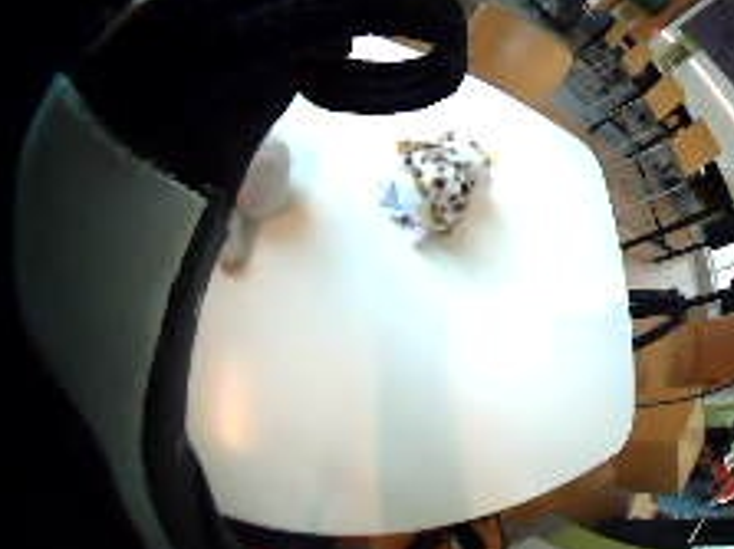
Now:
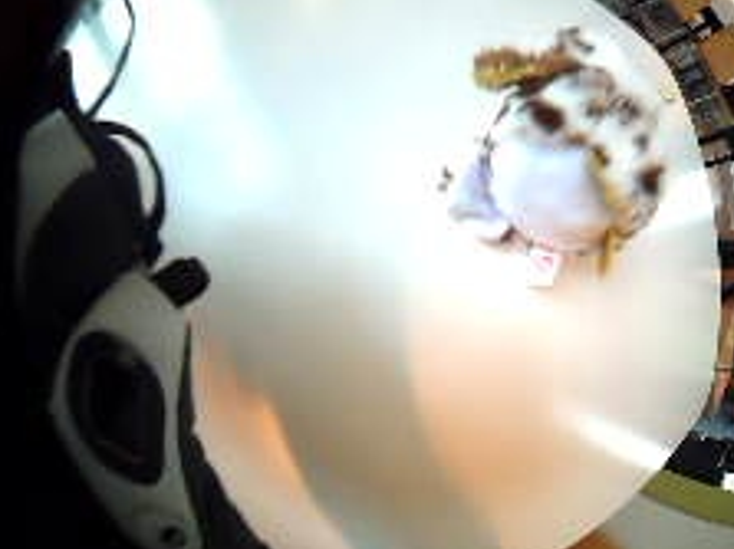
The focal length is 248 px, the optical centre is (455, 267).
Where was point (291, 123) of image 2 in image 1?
[315, 161]
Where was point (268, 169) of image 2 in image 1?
[301, 177]
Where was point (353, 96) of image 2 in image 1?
[344, 157]
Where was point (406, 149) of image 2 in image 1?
[360, 183]
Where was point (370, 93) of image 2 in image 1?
[351, 157]
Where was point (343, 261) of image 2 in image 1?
[321, 219]
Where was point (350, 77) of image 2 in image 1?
[345, 148]
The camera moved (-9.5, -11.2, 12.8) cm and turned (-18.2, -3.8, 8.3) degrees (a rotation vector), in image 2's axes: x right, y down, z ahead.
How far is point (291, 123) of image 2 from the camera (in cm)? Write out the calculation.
Same point in image 1: (315, 161)
Lens distortion: too large to triangulate
Depth by eye ≈ 10.6 cm
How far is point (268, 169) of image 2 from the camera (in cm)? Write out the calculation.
Same point in image 1: (301, 177)
Lens distortion: too large to triangulate
Depth by eye ≈ 10.3 cm
